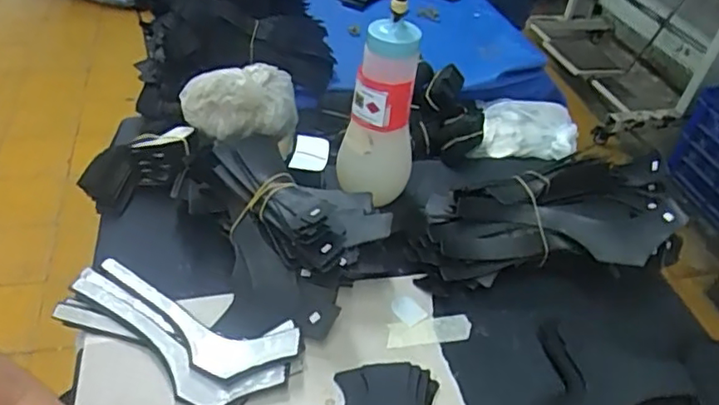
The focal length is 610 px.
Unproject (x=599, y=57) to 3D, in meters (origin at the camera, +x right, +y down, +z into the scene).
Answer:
(0.981, -0.591, 2.473)

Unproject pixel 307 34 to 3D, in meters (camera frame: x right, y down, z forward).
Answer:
(-0.063, -0.202, 0.727)

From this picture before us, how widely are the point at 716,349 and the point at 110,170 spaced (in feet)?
1.74

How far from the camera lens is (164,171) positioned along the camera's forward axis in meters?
0.57

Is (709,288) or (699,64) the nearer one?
(709,288)

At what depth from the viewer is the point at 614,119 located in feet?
6.59

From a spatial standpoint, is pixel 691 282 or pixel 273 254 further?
pixel 691 282

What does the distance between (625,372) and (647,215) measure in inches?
4.99

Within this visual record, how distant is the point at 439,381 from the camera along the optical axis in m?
0.46

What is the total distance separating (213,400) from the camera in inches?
16.55

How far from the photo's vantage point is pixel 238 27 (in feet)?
2.17

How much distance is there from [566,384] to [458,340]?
8.7 centimetres

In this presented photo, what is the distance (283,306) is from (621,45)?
2365 millimetres

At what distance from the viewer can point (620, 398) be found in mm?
442

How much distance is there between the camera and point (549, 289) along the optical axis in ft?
1.68

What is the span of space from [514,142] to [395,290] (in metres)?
0.27

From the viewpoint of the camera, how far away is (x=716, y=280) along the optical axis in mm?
1566

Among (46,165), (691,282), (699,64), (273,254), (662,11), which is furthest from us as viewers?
(662,11)

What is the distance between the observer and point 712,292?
5.163 ft

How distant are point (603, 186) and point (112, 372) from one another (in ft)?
1.41

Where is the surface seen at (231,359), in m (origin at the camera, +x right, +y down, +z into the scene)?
(-0.093, 0.113, 0.438)

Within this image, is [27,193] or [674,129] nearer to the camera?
[27,193]

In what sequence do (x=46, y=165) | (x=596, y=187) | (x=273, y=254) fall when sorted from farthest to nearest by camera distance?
(x=46, y=165)
(x=596, y=187)
(x=273, y=254)
